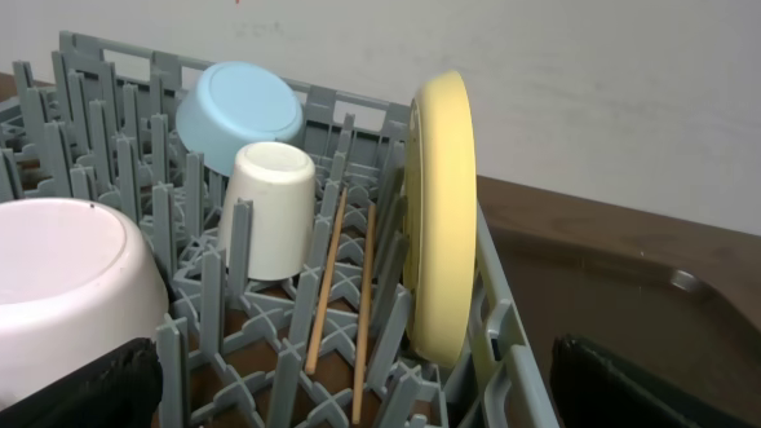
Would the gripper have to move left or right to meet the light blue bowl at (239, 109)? left
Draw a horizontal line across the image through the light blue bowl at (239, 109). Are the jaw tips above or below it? below
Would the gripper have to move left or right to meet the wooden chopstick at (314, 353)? left
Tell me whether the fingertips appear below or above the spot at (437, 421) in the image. above
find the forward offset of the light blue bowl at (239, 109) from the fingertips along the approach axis 29.2 cm
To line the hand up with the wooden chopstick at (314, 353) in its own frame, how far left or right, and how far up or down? left: 2.2 cm, down: 12.5 cm
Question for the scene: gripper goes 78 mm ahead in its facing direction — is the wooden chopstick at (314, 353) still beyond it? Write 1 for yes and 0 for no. 1
